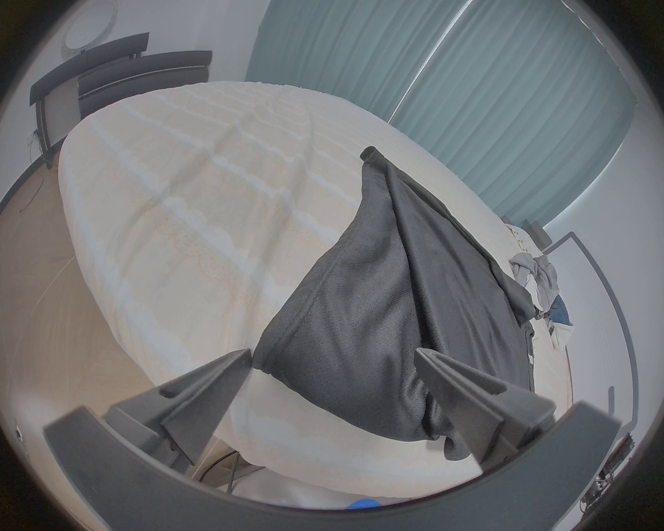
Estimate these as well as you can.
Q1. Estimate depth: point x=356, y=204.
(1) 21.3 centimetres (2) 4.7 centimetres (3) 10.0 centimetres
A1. 1

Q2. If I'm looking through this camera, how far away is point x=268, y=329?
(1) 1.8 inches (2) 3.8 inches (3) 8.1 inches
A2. 2

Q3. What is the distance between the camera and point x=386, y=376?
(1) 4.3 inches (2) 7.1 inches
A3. 1

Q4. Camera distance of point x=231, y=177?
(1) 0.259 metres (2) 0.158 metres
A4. 2

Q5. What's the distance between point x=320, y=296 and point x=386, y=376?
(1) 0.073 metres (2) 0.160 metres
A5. 1

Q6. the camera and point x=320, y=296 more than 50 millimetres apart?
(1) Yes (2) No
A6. 1

